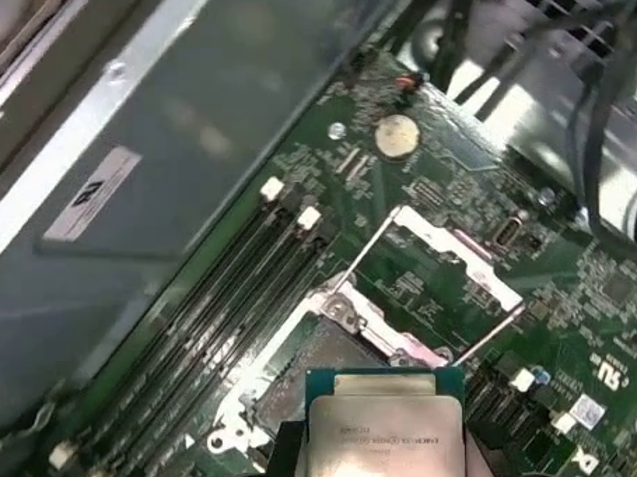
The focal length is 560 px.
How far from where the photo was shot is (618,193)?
0.849ft

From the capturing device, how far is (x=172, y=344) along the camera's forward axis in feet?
0.85

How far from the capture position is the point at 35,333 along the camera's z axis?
187 millimetres

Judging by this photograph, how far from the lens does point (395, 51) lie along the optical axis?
0.894 feet

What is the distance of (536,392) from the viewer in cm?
22.8

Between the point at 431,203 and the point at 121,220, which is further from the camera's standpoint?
the point at 431,203

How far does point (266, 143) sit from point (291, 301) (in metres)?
0.07

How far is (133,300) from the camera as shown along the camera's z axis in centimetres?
24.2

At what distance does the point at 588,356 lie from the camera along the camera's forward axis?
0.24 metres

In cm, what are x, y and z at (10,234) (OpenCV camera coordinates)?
(-6.1, -0.1, 11.3)

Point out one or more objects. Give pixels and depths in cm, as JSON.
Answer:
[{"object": "cpu cover", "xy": [482, 272], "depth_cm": 24.8}, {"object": "computer case", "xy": [233, 86], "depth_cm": 17.6}]

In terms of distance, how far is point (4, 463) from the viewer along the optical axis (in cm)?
24.1

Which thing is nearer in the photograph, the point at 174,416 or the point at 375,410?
the point at 375,410

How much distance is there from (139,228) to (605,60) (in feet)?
0.73

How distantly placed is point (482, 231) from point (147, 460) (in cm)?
18.5

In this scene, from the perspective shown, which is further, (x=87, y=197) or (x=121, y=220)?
(x=121, y=220)

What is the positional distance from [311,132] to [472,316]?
113 millimetres

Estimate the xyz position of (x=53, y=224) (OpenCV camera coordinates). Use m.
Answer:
(-0.067, -0.004, 0.146)
